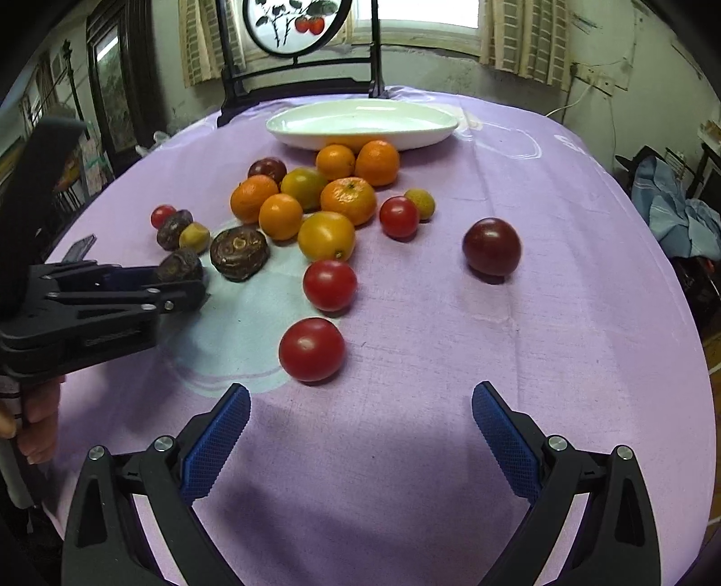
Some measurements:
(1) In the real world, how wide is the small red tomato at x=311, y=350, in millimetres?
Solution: 32
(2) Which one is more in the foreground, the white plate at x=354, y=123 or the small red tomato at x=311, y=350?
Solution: small red tomato
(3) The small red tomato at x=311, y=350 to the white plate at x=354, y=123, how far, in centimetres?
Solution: 38.2
